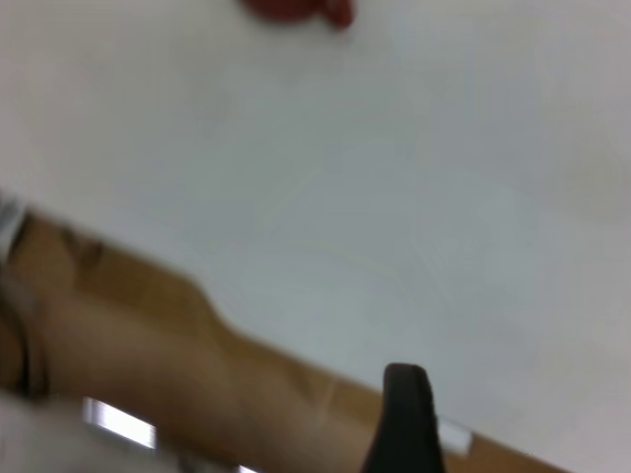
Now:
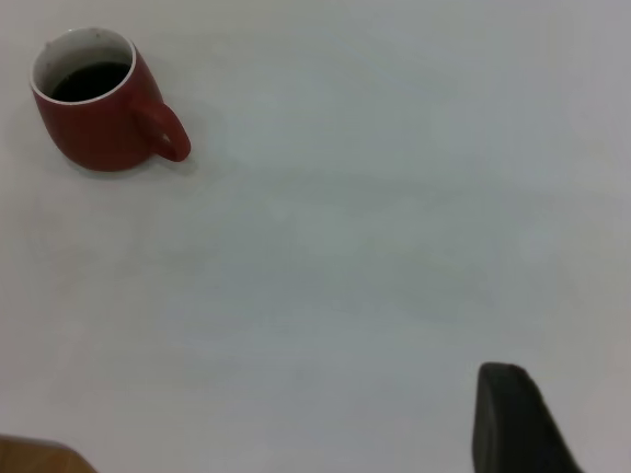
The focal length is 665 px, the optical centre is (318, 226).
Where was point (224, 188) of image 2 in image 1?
[376, 62]
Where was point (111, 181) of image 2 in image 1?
[271, 30]
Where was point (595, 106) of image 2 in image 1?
out of view
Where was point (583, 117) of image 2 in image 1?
out of view
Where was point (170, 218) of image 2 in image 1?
[319, 81]
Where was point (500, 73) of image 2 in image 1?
out of view
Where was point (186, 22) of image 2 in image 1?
out of view
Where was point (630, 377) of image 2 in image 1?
out of view
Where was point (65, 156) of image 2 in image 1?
out of view
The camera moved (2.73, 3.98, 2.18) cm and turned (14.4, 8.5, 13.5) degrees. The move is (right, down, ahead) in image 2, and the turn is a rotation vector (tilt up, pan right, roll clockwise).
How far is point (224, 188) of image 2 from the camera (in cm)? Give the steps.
Same point in image 1: (376, 62)
Lens distortion: small
With the camera's turn undone = (376, 62) rotated by (-14.4, -8.5, -13.5) degrees = (258, 234)
Parallax in y = 234 − 188 = 46 px
Pixels from centre = 234 − 226 = 8 px
Depth = (focal length × move down − pixels from centre × move ahead) ÷ parallax = (665 × 3.98 − 8 × 2.18) ÷ 46 = (2646.7 − 17.44) ÷ 46 = 2629.26 ÷ 46 = 57.2 cm
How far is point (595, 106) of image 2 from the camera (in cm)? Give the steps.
Same point in image 1: out of view, so can't triangulate
Estimated depth ≈ 62.1 cm
